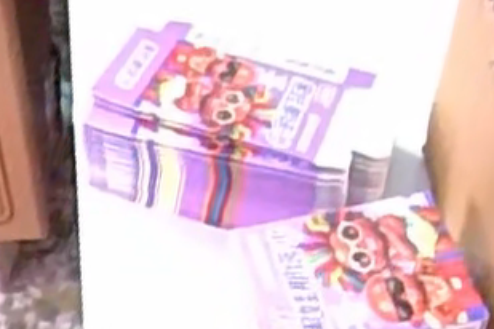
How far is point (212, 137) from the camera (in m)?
0.498
